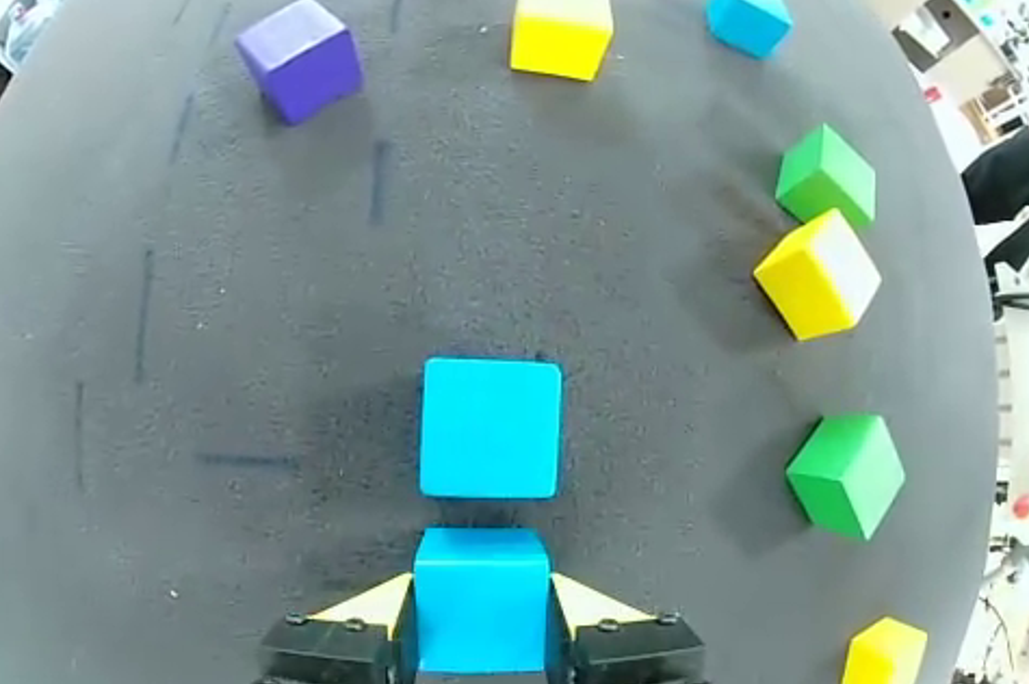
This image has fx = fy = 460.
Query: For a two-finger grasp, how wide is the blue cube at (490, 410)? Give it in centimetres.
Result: 3.0 cm.
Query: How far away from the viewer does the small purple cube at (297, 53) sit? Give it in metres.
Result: 0.098 m.
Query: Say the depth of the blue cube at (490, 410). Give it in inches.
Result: 3.9 in.
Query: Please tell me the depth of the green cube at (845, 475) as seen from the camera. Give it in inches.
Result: 4.1 in.
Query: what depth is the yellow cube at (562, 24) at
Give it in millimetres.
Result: 105 mm.
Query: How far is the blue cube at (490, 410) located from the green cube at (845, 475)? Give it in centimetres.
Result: 11.1 cm.
